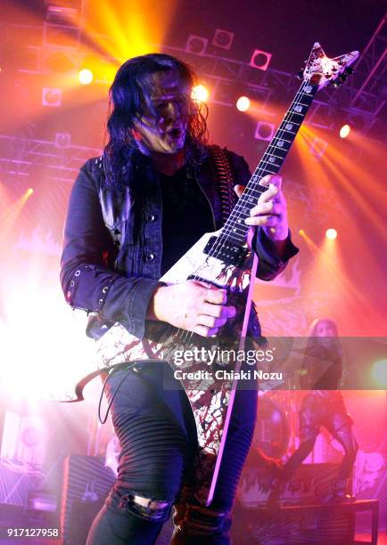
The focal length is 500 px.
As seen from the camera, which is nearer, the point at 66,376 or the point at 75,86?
the point at 66,376

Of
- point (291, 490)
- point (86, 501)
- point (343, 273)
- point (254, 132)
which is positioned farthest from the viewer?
point (343, 273)

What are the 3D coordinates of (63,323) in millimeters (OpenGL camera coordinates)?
(-1927, -762, -7383)

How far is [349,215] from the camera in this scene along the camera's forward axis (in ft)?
27.2

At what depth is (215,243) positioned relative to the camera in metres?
1.76

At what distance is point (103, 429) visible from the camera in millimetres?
6156

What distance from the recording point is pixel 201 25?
5715 mm

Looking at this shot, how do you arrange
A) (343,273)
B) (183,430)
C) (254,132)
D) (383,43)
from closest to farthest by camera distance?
(183,430), (383,43), (254,132), (343,273)

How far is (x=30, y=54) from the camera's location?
6113 millimetres

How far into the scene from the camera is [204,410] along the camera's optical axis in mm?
1585

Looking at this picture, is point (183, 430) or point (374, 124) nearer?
point (183, 430)

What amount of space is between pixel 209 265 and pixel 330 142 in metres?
6.19

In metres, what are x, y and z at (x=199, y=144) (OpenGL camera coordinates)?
(0.03, 0.56, -2.16)

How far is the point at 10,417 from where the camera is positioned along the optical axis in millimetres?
5785

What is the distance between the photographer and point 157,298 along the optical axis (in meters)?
1.62

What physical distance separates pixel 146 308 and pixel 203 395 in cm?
34

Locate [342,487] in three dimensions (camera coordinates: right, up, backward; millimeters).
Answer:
(1538, -2217, -5117)

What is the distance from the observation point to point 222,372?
1613 mm

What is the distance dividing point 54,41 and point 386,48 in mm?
3931

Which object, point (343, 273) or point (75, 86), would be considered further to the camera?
point (343, 273)

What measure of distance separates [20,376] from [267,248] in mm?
5120

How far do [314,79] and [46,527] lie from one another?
441 centimetres

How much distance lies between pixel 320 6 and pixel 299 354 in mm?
3942
